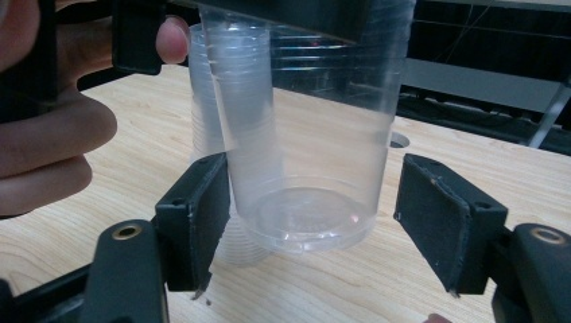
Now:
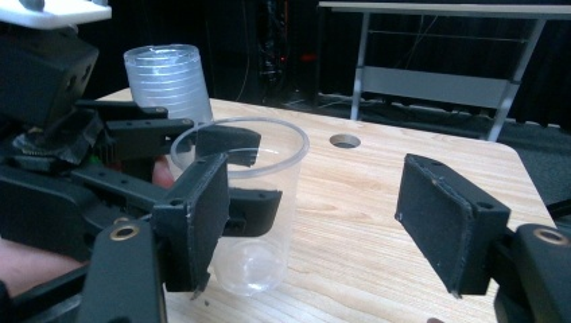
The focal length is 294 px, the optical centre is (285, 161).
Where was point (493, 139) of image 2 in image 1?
[536, 146]
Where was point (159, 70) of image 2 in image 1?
[224, 51]
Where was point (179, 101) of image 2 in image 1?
[242, 88]
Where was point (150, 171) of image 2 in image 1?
hidden
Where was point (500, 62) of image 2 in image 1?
[554, 62]
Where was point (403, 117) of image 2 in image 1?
[436, 114]
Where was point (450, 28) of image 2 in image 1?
[501, 22]
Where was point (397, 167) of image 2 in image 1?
hidden
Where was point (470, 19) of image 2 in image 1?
[526, 12]
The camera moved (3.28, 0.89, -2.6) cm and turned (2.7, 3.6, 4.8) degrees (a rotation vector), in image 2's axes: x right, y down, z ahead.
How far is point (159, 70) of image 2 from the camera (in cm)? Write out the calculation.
Same point in image 1: (224, 51)
Lens distortion: small
Corrected for the turn = (224, 51) rotated by (-2.7, -3.6, -4.8) degrees = (197, 71)
Parallax in x = 197 - 159 = 38 px
Pixels from centre = 197 - 285 = -88 px
Depth = (focal length * move right - pixels from centre * move ahead) / parallax = (294 * 3.28 - (-88) * (-2.6)) / 38 = (964.32 - 228.8) / 38 = 735.52 / 38 = 19.4 cm
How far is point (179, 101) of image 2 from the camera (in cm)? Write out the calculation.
Same point in image 1: (242, 88)
Lens distortion: small
Corrected for the turn = (242, 88) rotated by (-2.7, -3.6, -4.8) degrees = (218, 106)
Parallax in x = 218 - 179 = 39 px
Pixels from centre = 218 - 285 = -67 px
Depth = (focal length * move right - pixels from centre * move ahead) / parallax = (294 * 3.28 - (-67) * (-2.6)) / 39 = (964.32 - 174.2) / 39 = 790.12 / 39 = 20.3 cm
